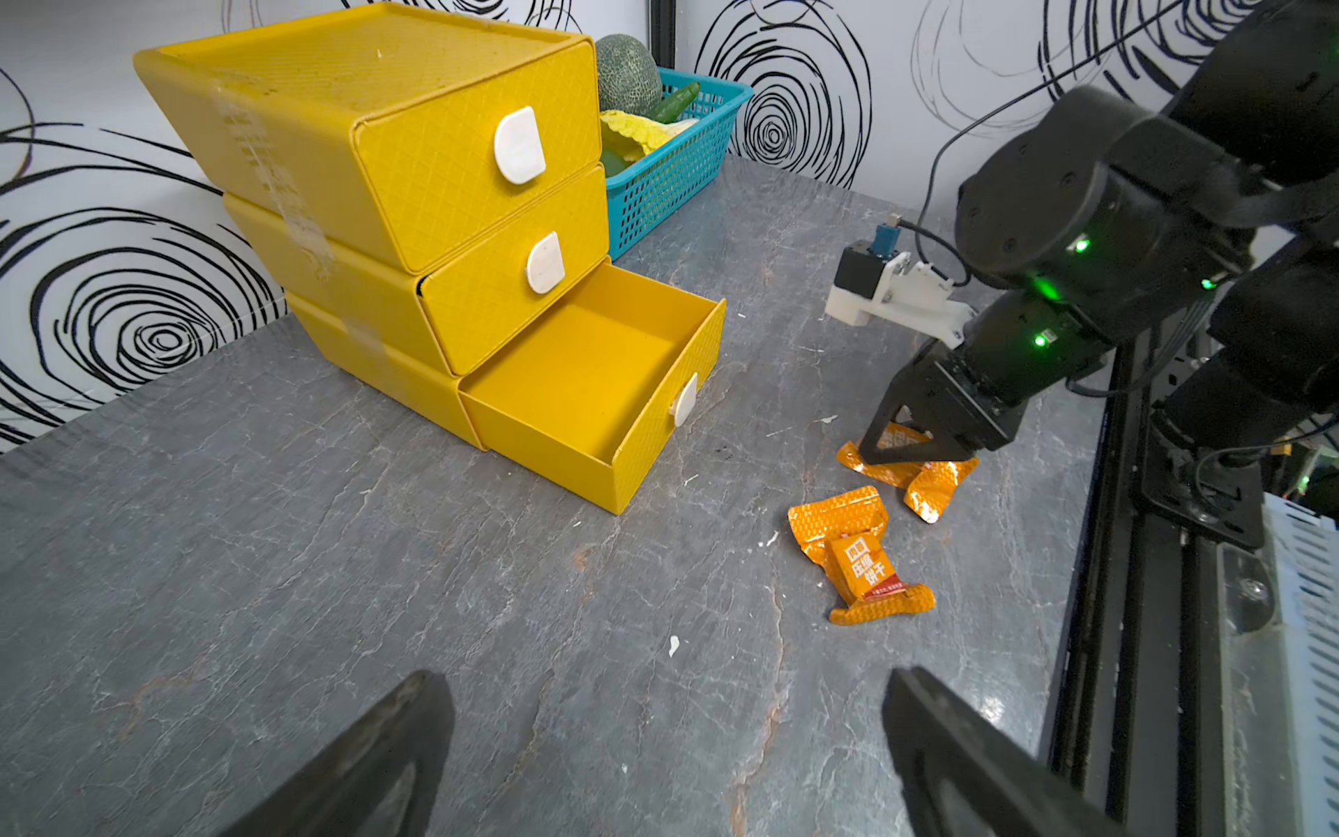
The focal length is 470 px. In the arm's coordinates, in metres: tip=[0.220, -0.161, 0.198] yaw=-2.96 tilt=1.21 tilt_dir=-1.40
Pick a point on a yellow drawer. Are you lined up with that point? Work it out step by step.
Yellow drawer: pixel (341, 114)
Going straight down, the gripper lands at: (660, 805)
Gap right in the picture ≈ -0.150 m
Gap up in the picture ≈ 0.220 m
Picture right, in the arm's axes = (cos(yaw), sin(yaw)) = (cos(-2.96), sin(-2.96)) = (-0.984, -0.181)
Picture up, in the arm's axes = (-sin(yaw), cos(yaw)) = (0.181, -0.984)
Move = gap right · picture right + gap up · picture up = -0.150 · (-0.984, -0.181) + 0.220 · (0.181, -0.984) = (0.187, -0.189) m
Goal = tip + move = (0.220, -0.161) + (0.187, -0.189) = (0.407, -0.350) m
Distance to move = √(0.187² + (-0.189)²) = 0.266 m
Lined up (within 0.02 m)? 0.266 ≥ 0.02, so no
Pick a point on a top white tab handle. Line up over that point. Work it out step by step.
Top white tab handle: pixel (518, 149)
Going straight down, the gripper lands at: (660, 805)
Gap right in the picture ≈ -0.086 m
Gap up in the picture ≈ 0.277 m
Picture right, in the arm's axes = (cos(yaw), sin(yaw)) = (cos(-2.96), sin(-2.96)) = (-0.984, -0.181)
Picture up, in the arm's axes = (-sin(yaw), cos(yaw)) = (0.181, -0.984)
Move = gap right · picture right + gap up · picture up = -0.086 · (-0.984, -0.181) + 0.277 · (0.181, -0.984) = (0.135, -0.257) m
Goal = tip + move = (0.220, -0.161) + (0.135, -0.257) = (0.355, -0.418) m
Distance to move = √(0.135² + (-0.257)²) = 0.290 m
Already lined up (within 0.02 m)? 0.290 ≥ 0.02, so no
